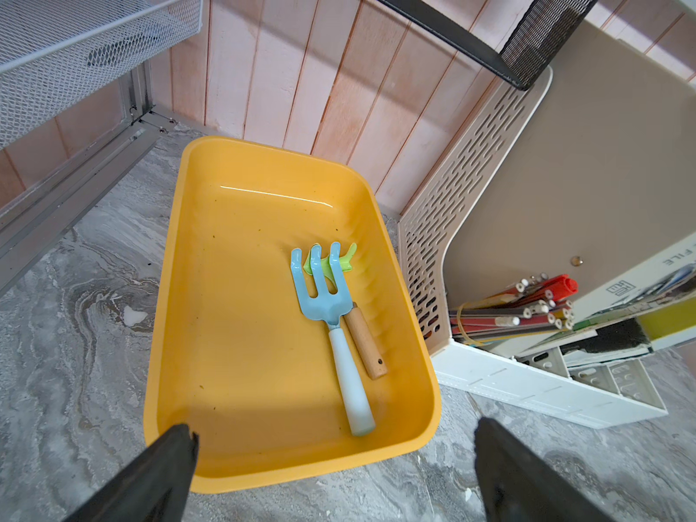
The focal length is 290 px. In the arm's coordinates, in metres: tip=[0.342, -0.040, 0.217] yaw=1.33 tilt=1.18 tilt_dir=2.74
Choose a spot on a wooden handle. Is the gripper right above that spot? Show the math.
Wooden handle: at (367, 344)
Spot straight below the gripper: (262, 476)
Gap right in the picture ≈ 0.108 m
Gap up in the picture ≈ 0.124 m
Picture right, in the arm's axes = (cos(yaw), sin(yaw)) = (cos(1.33), sin(1.33)) = (0.238, 0.971)
Picture up, in the arm's axes = (-sin(yaw), cos(yaw)) = (-0.971, 0.238)
Move = gap right * picture right + gap up * picture up = 0.108 * (0.238, 0.971) + 0.124 * (-0.971, 0.238) = (-0.095, 0.134) m
Target = tip + move = (0.342, -0.040) + (-0.095, 0.134) = (0.247, 0.094) m
Length of the move = sqrt((-0.095)^2 + 0.134^2) = 0.164 m
Lined up (within 0.02 m)? 0.164 >= 0.02, so no
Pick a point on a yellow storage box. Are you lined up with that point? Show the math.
Yellow storage box: at (239, 316)
Spot straight below the gripper: (262, 476)
Gap right in the picture ≈ -0.035 m
Gap up in the picture ≈ 0.141 m
Picture right, in the arm's axes = (cos(yaw), sin(yaw)) = (cos(1.33), sin(1.33)) = (0.238, 0.971)
Picture up, in the arm's axes = (-sin(yaw), cos(yaw)) = (-0.971, 0.238)
Move = gap right * picture right + gap up * picture up = -0.035 * (0.238, 0.971) + 0.141 * (-0.971, 0.238) = (-0.145, 0.000) m
Target = tip + move = (0.342, -0.040) + (-0.145, 0.000) = (0.197, -0.040) m
Length of the move = sqrt((-0.145)^2 + 0.000^2) = 0.145 m
Lined up (within 0.02 m)? 0.145 >= 0.02, so no
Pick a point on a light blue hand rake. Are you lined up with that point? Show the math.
Light blue hand rake: at (332, 299)
Spot straight below the gripper: (262, 476)
Gap right in the picture ≈ 0.067 m
Gap up in the picture ≈ 0.174 m
Picture right, in the arm's axes = (cos(yaw), sin(yaw)) = (cos(1.33), sin(1.33)) = (0.238, 0.971)
Picture up, in the arm's axes = (-sin(yaw), cos(yaw)) = (-0.971, 0.238)
Move = gap right * picture right + gap up * picture up = 0.067 * (0.238, 0.971) + 0.174 * (-0.971, 0.238) = (-0.153, 0.106) m
Target = tip + move = (0.342, -0.040) + (-0.153, 0.106) = (0.189, 0.066) m
Length of the move = sqrt((-0.153)^2 + 0.106^2) = 0.186 m
Lined up (within 0.02 m)? 0.186 >= 0.02, so no
